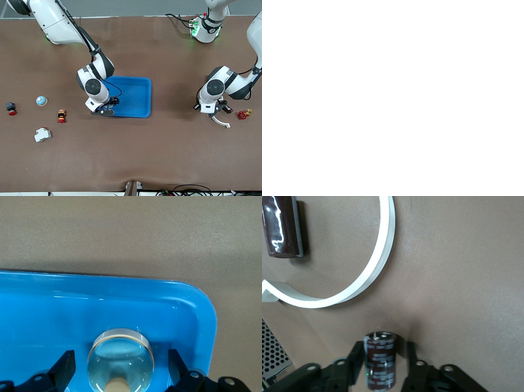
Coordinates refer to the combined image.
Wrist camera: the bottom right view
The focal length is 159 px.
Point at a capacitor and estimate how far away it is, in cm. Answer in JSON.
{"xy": [380, 361], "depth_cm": 13.5}
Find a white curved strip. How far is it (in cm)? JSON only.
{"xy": [364, 284], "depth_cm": 14.0}
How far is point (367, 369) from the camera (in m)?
0.139
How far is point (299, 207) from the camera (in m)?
0.166
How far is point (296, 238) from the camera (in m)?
0.156
